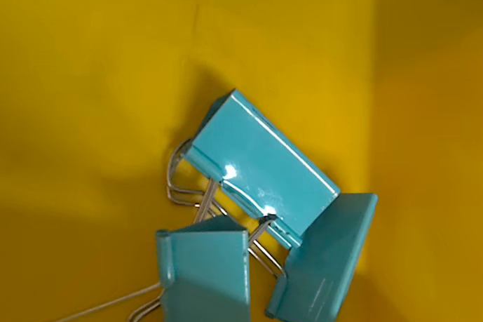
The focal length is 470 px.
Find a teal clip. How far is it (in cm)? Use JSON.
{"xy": [305, 298], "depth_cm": 15.9}
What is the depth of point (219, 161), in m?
0.149
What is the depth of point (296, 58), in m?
0.174
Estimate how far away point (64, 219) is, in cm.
13.4
